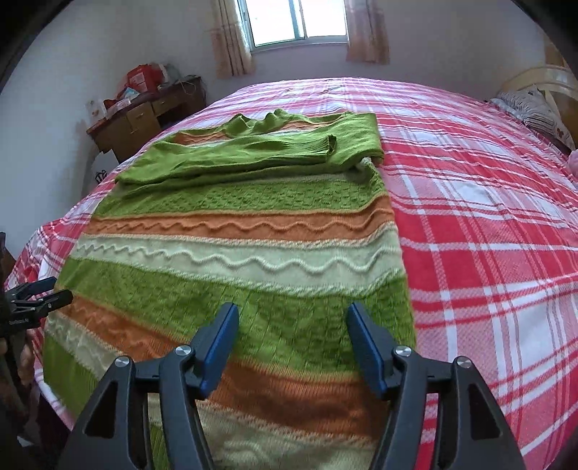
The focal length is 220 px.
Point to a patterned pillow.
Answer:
(534,108)

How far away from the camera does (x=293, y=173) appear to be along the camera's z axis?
22.2cm

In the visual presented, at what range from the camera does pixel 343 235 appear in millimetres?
160

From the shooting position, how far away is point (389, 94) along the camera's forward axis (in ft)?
1.806

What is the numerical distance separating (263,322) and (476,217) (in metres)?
0.208

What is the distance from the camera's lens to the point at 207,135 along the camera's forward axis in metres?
0.389

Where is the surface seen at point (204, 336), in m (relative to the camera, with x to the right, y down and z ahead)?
(-0.037, 0.038, 0.085)

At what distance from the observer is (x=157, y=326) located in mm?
132

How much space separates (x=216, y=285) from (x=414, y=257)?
0.140 meters

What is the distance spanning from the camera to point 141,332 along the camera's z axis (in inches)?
5.14

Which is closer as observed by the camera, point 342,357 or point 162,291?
point 342,357

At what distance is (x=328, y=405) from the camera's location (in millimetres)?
91

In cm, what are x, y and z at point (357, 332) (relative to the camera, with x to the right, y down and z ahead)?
(3.1, 3.9, 9.5)

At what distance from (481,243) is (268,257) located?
177 millimetres

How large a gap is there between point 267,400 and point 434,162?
304 mm

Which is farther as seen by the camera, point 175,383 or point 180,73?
point 180,73

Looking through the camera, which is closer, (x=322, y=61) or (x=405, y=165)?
(x=405, y=165)

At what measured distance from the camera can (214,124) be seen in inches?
18.16

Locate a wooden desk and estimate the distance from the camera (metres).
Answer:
(144, 115), 1.211 metres
